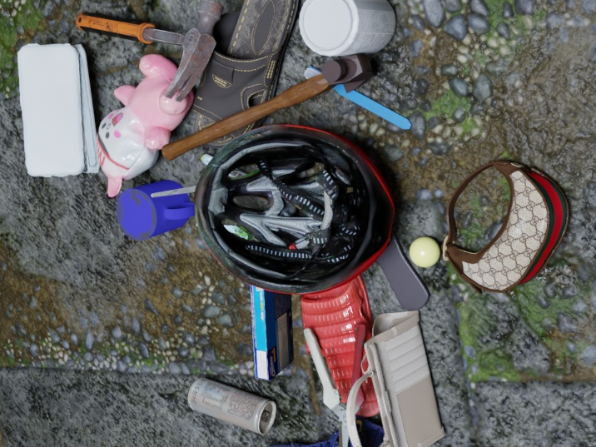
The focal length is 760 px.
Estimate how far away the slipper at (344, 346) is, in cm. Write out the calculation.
Opposite edges: (334, 287), (362, 416)
Real size parallel to the image plane: about 18.6 cm
Size in pixels = sqrt((362 - 334)^2 + (416 - 287)^2) = 132 px
Depth = focal length * real size / size in pixels = 760 * 18.6 / 132 = 107.1 cm
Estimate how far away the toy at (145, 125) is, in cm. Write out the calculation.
Opposite edges: (175, 65), (105, 175)
Real size parallel to the image plane: about 19.9 cm
Size in pixels = sqrt((175 - 105)^2 + (175 - 65)^2) = 130 px
Depth = focal length * real size / size in pixels = 760 * 19.9 / 130 = 116.3 cm
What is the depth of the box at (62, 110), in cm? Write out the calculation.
Opposite edges: (51, 43), (63, 177)
Real size parallel to the image plane: about 21.0 cm
Size in pixels = sqrt((63 - 51)^2 + (177 - 43)^2) = 135 px
Depth = focal length * real size / size in pixels = 760 * 21.0 / 135 = 118.2 cm
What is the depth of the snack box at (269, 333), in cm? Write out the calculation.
Opposite edges: (269, 291), (272, 379)
Real size parallel to the image plane: about 12.9 cm
Size in pixels = sqrt((272 - 269)^2 + (379 - 291)^2) = 88 px
Depth = focal length * real size / size in pixels = 760 * 12.9 / 88 = 111.4 cm
